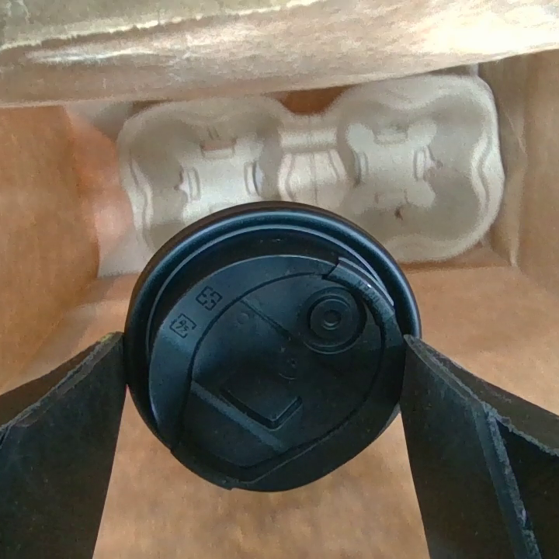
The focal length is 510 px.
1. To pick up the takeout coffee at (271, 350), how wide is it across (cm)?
7.6 cm
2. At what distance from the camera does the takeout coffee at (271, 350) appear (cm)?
13.4 cm
